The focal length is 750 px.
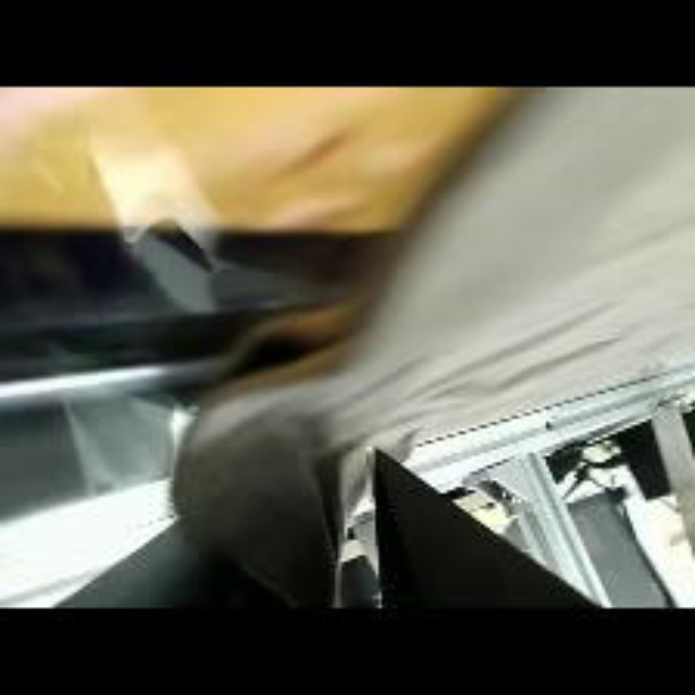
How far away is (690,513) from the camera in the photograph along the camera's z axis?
0.50 metres

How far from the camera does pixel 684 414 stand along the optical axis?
52.3cm

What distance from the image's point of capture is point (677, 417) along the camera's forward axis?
51.6 cm
